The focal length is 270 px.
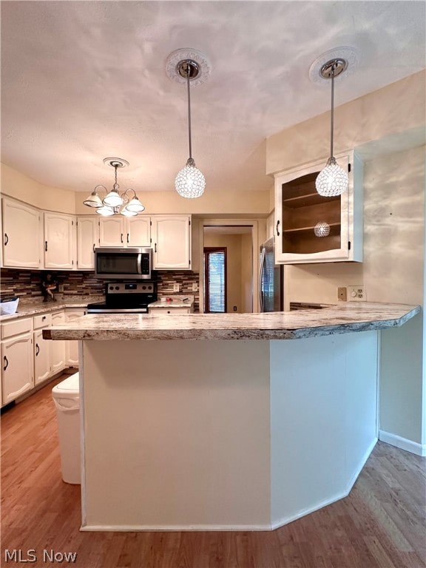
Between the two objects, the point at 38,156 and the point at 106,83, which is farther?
the point at 38,156

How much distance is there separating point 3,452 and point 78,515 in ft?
3.11

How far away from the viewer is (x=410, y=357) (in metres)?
1.86

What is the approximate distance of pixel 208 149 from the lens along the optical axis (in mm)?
2422

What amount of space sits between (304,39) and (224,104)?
61cm

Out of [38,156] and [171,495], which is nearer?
[171,495]

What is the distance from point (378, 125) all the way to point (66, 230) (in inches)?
139

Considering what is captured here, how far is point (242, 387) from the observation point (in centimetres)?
122

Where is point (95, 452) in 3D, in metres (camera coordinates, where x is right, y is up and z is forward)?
(-0.55, -0.79, 1.24)

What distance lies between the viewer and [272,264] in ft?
9.23

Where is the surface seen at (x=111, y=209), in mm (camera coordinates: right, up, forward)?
(-930, 680, 2430)

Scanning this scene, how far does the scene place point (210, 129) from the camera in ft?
6.80

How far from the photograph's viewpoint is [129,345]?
1.21 meters

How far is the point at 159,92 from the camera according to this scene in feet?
5.41

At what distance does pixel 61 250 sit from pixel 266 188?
9.24 feet

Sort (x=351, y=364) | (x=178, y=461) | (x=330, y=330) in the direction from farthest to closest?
1. (x=351, y=364)
2. (x=178, y=461)
3. (x=330, y=330)

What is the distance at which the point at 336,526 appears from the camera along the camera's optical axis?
4.21 feet

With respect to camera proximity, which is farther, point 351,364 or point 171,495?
point 351,364

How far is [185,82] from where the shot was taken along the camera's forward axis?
5.12 ft

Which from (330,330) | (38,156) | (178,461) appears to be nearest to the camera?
(330,330)

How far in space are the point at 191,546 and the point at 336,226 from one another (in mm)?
2053

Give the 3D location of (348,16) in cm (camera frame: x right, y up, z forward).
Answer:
(60, 119, 118)

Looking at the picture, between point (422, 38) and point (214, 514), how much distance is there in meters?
2.51
